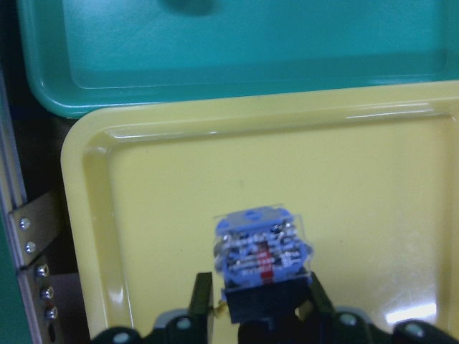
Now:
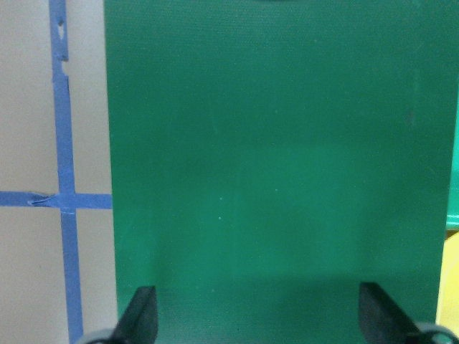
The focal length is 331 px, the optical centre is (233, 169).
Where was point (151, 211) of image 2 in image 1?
out of view
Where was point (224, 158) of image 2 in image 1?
out of view
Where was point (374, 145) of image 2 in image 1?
out of view
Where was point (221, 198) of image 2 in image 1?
out of view
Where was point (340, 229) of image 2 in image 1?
out of view
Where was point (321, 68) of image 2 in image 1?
out of view
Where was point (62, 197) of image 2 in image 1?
out of view
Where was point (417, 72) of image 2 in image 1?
out of view
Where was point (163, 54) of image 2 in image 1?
out of view
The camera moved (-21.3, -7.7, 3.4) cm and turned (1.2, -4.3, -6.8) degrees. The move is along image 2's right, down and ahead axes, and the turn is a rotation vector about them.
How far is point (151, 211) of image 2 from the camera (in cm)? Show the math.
In image 1: out of view, so can't triangulate
Estimated depth ≈ 14.7 cm
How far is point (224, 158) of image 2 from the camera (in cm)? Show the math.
In image 1: out of view, so can't triangulate
Estimated depth ≈ 14.5 cm
